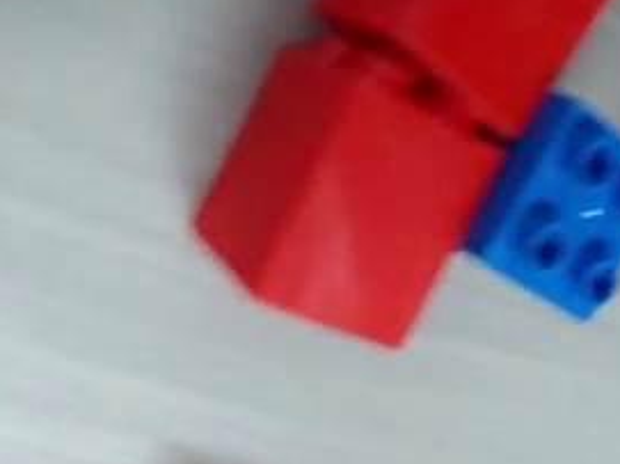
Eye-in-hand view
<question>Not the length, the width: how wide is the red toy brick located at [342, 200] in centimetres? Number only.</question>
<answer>4.3</answer>
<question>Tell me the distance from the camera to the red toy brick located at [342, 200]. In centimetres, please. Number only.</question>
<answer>15.0</answer>
